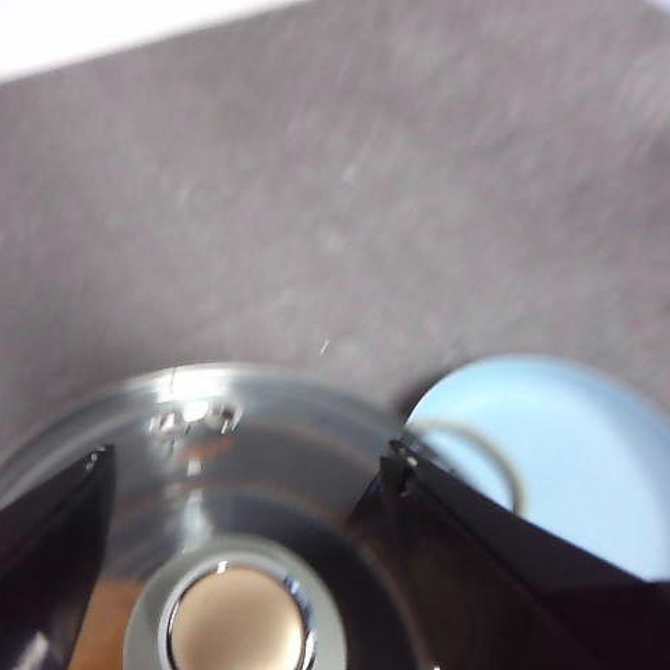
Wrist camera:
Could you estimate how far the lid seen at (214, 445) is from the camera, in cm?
30.6
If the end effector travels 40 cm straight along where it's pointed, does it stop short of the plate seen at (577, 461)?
Nope.
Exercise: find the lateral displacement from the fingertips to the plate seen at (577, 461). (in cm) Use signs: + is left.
-21.8
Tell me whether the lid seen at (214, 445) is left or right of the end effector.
left
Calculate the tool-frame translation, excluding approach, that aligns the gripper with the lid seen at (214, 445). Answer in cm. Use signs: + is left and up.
(1.7, -8.5)
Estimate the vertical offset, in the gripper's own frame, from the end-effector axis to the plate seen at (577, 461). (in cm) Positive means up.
-15.6
